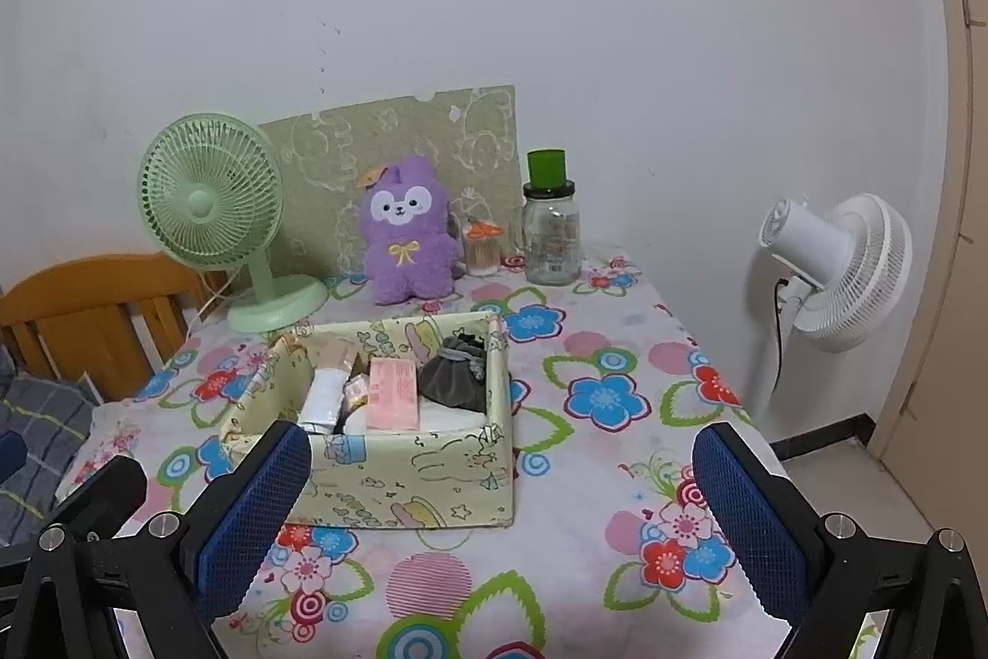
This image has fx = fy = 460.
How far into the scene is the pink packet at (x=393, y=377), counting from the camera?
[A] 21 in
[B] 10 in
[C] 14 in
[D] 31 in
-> [C]
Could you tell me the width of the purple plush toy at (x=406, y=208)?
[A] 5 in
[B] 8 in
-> [A]
